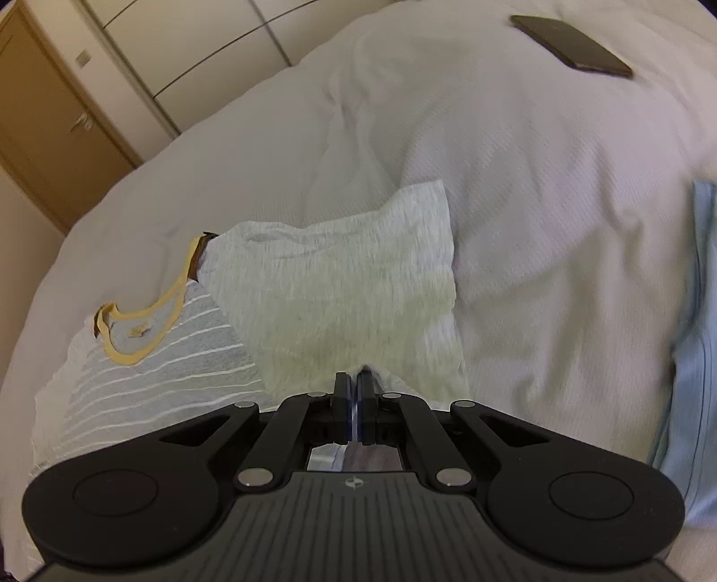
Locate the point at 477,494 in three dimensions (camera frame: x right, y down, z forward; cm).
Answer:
(2.3, 3.7, 5.5)

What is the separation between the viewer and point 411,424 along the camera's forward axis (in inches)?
3.15

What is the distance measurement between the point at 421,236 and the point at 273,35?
1663mm

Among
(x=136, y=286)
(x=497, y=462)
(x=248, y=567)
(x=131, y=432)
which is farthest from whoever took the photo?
(x=136, y=286)

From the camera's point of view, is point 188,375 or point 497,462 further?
point 188,375

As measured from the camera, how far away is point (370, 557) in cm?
3.9

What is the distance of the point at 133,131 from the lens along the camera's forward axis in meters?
1.287

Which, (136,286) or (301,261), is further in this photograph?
(136,286)

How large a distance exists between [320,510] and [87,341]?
0.474 metres

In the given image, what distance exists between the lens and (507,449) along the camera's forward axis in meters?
0.063

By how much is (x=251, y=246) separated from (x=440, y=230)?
0.147m

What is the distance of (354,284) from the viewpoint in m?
0.208

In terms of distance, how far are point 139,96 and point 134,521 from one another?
1929mm

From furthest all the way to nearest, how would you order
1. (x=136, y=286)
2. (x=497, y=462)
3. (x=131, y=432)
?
(x=136, y=286) > (x=131, y=432) > (x=497, y=462)

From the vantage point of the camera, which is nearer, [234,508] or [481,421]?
[234,508]

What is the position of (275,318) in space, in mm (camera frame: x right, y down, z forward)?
(-58, 7, 220)

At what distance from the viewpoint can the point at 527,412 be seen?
5.46 inches

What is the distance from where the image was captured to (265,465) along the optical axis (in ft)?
0.200

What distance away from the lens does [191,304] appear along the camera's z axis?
26.3 cm

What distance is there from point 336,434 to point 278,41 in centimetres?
177.9

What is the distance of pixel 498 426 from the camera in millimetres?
77

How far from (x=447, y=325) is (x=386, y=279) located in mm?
49

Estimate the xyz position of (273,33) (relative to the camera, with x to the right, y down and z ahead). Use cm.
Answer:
(-42.9, -132.5, 115.8)
